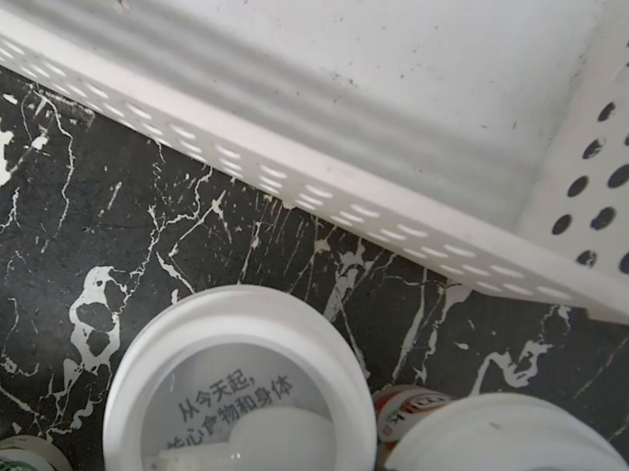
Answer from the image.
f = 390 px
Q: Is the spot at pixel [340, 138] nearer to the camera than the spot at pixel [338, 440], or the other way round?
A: the spot at pixel [338, 440]
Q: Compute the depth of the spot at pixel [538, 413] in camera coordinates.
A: approximately 0.11 metres
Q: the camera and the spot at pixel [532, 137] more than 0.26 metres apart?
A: no
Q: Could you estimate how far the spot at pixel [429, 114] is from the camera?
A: approximately 0.19 metres
